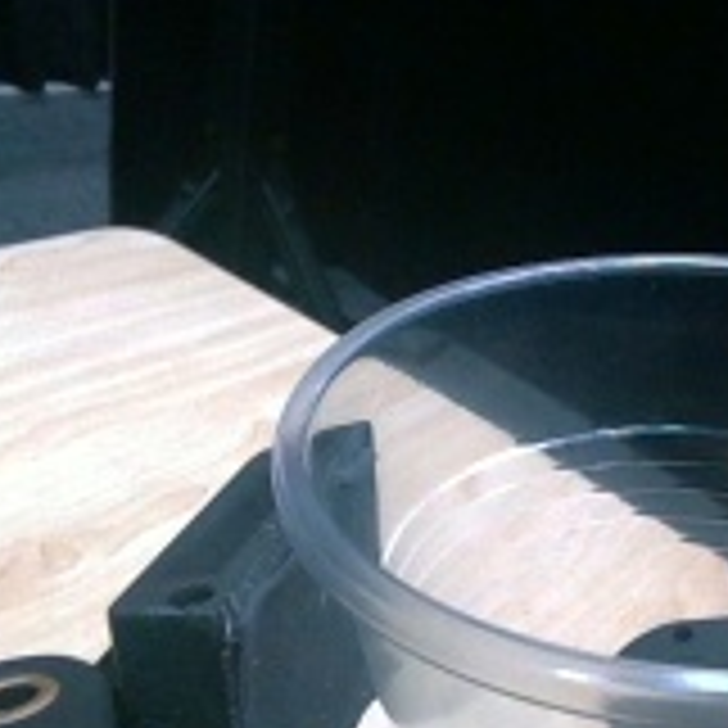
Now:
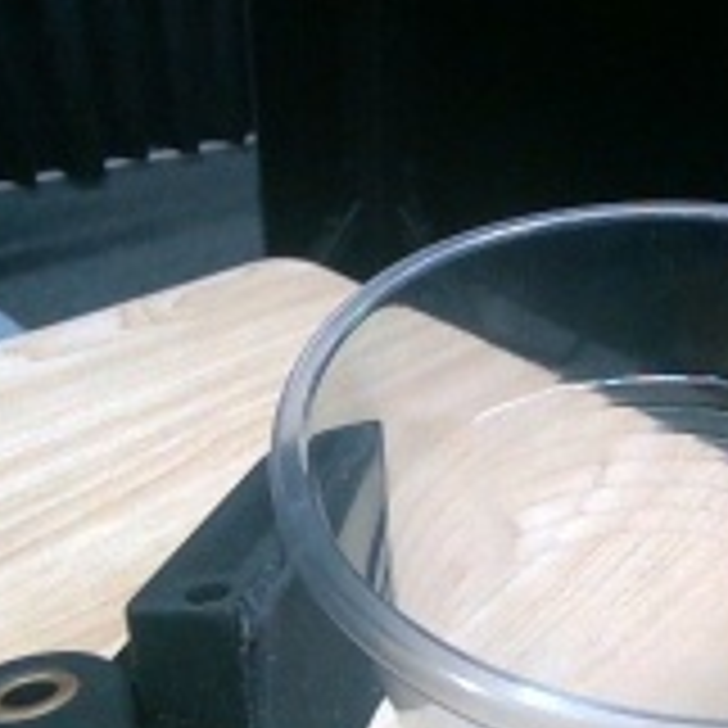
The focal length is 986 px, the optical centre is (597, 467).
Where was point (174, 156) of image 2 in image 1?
[12, 93]
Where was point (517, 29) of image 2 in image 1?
[404, 15]
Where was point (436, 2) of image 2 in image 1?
out of view
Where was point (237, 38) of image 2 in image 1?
out of view
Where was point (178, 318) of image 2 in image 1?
[4, 283]
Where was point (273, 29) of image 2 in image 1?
out of view
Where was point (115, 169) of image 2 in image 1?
out of view
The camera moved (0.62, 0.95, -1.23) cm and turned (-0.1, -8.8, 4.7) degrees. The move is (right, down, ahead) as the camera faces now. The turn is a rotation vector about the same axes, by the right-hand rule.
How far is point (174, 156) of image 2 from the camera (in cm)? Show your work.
Match in image 1: (12, 93)
Lens distortion: small
Without the rotation = (12, 93) rotated by (0.1, 8.8, -4.7) degrees = (175, 159)
Disparity in y = 159 - 156 = 3 px, too small to triangulate
Depth by eye ≈ 234.6 cm
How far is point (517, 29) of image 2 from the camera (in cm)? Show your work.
Match in image 1: (404, 15)
Lens distortion: small
Without the rotation = (404, 15) rotated by (0.1, 8.8, -4.7) degrees = (522, 33)
Disparity in x = 522 - 517 = 5 px, too small to triangulate
Depth by eye ≈ 120.1 cm
